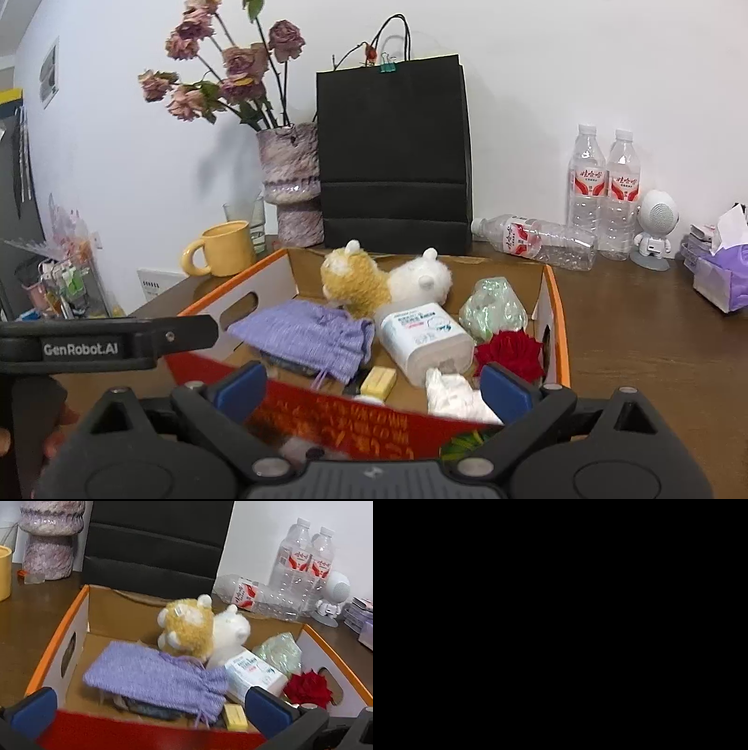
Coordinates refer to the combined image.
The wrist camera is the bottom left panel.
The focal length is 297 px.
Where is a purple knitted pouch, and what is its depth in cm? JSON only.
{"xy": [154, 678], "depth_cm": 26.6}
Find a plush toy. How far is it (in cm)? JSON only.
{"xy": [201, 626], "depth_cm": 31.2}
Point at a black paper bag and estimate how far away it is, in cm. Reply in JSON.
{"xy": [164, 510], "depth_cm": 51.2}
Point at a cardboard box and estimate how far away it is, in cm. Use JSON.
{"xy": [57, 646], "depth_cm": 24.8}
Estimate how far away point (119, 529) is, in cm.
52.2
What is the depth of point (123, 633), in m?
0.411
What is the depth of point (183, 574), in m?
0.558
